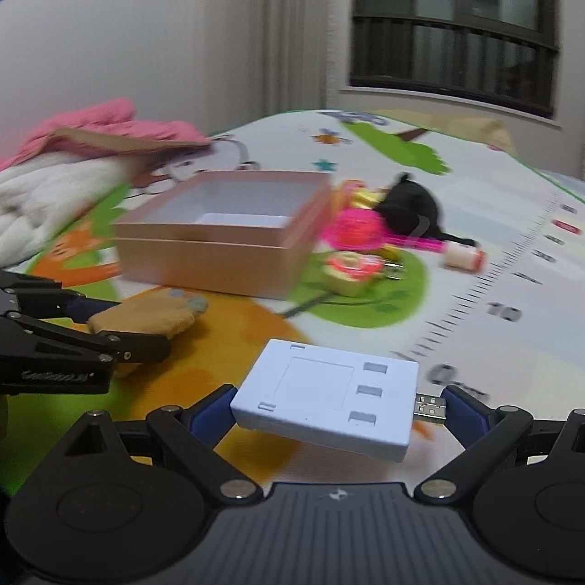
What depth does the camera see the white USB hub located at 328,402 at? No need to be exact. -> About 0.12 m.
